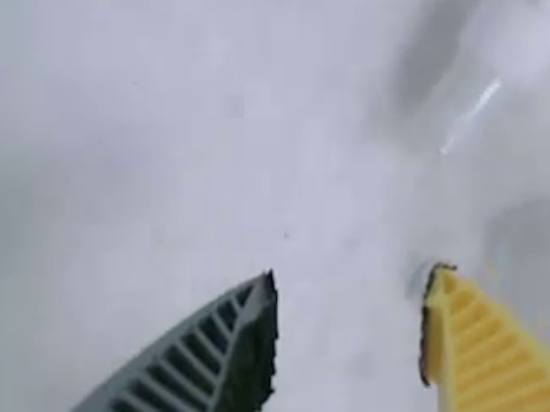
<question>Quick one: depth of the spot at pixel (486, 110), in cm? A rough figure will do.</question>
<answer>19 cm.</answer>
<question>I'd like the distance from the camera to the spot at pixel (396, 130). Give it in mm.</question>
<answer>197 mm.</answer>
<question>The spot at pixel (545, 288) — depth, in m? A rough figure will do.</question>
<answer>0.21 m.</answer>
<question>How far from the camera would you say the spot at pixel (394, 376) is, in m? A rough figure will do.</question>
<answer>0.22 m.</answer>
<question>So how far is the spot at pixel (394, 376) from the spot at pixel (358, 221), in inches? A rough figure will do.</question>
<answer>2 in.</answer>
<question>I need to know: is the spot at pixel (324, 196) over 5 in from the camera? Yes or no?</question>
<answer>Yes.</answer>
